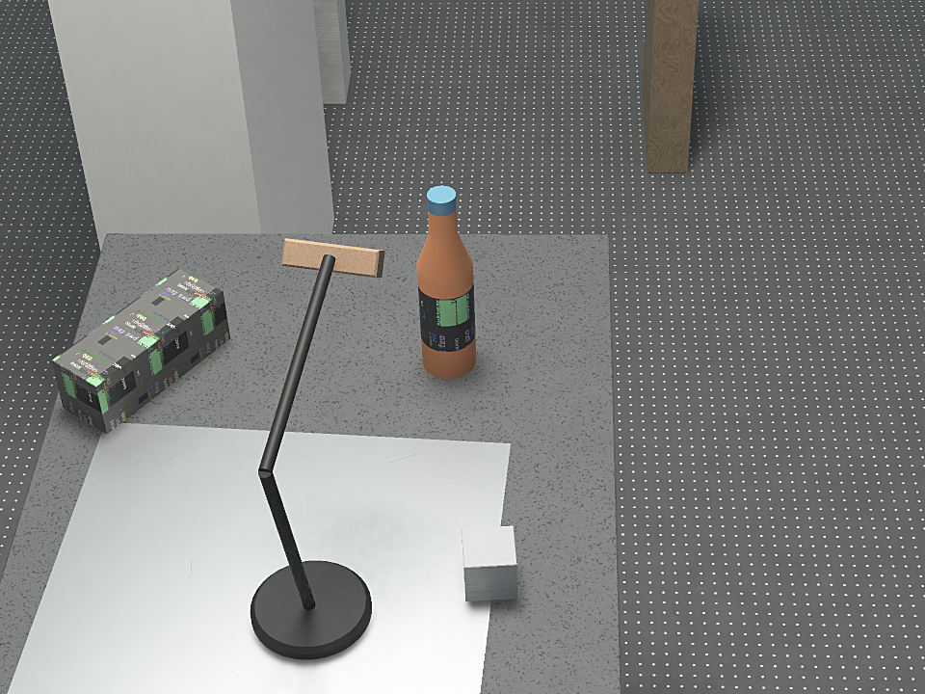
- Please give distance of the cube @ (489, 563) from the box @ (142, 350).
1) 4.1 feet
2) 0.9 feet
3) 1.5 feet
4) 2.5 feet
- 3) 1.5 feet
- What width must the gripper clear to close on the box @ (142, 350)?
1) 0.2 feet
2) 0.3 feet
- 2) 0.3 feet
- Verify: width of the cube @ (489, 563) > 0.07 feet?
1) Yes
2) No
- 1) Yes
- Width of the bottle please.
1) 0.2 feet
2) 0.3 feet
- 1) 0.2 feet
